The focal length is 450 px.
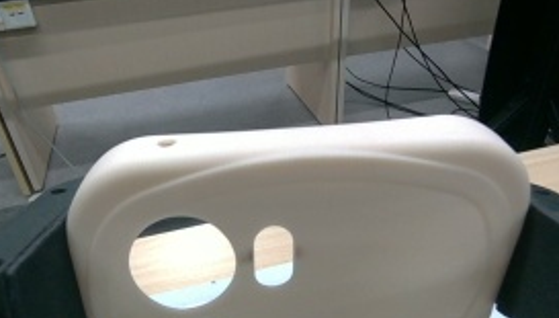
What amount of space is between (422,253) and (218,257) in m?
0.35

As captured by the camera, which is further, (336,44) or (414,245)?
(336,44)

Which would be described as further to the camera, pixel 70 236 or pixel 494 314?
pixel 494 314

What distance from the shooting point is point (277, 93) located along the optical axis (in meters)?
2.24

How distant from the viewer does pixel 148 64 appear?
5.033ft

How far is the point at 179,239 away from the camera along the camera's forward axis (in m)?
0.44

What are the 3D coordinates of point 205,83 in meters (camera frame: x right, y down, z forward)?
(-0.399, -0.408, 2.386)

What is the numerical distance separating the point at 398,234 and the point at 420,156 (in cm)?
1.5

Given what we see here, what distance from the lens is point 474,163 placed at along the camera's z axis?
7.7 centimetres

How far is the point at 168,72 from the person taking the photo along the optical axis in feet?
5.16

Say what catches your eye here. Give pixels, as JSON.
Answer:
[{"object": "phone case", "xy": [293, 267]}]

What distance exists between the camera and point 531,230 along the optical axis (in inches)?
3.32

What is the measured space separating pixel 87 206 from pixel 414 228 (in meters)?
0.06

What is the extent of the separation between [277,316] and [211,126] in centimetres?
193.9

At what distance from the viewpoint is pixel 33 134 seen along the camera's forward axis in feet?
5.42

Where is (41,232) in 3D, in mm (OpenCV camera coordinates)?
(-39, 12, 70)

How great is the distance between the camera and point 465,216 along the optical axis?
8.0cm

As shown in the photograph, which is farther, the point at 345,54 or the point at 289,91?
the point at 289,91
